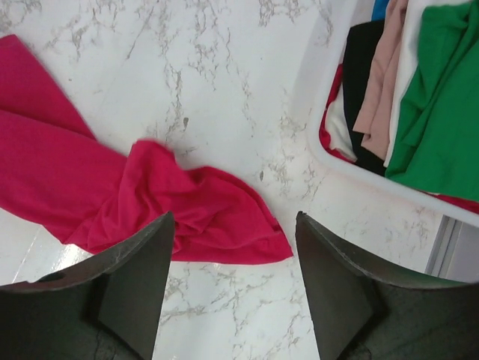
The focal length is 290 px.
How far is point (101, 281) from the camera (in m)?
0.07
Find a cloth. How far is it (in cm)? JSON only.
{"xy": [65, 183], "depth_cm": 35.8}
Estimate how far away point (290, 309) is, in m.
0.40
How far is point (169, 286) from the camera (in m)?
0.38
